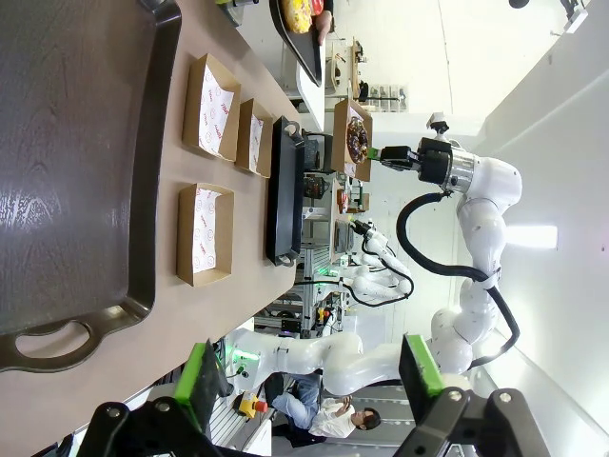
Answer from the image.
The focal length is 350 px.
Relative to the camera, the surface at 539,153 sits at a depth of 259.4 cm.
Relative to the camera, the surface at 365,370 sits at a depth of 89.5 cm.
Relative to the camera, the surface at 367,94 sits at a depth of 453.4 cm.
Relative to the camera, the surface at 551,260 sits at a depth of 228.9 cm.
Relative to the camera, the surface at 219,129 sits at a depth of 55.8 cm.
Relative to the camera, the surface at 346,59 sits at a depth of 445.0 cm.
